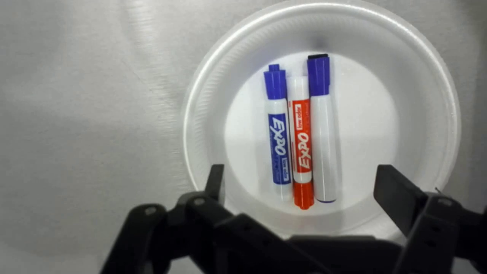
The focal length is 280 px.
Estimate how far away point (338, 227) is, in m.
0.266
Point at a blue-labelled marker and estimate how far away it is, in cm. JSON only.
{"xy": [280, 144], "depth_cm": 24.2}
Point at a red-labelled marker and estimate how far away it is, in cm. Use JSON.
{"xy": [301, 133], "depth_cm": 23.7}
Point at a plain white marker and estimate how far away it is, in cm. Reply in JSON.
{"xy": [323, 144], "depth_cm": 24.2}
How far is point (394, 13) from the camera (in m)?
0.222
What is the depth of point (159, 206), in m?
0.114
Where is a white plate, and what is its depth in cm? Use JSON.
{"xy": [365, 133], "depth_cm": 24.8}
